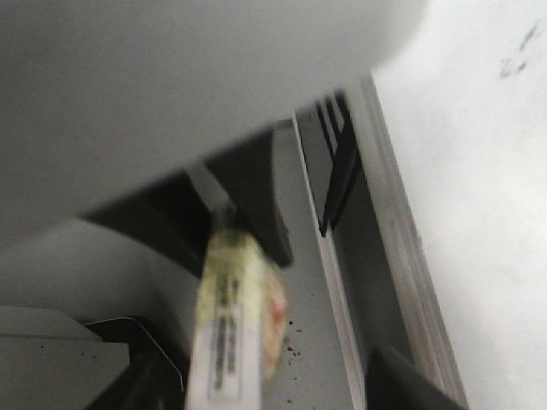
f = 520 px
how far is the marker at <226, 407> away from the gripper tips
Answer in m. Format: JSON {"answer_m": 0.022}
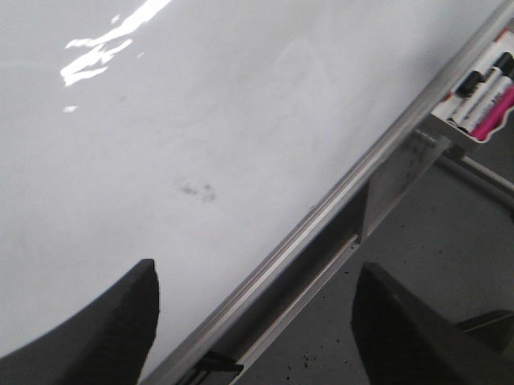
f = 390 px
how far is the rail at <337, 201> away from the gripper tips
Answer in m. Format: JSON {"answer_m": 0.213}
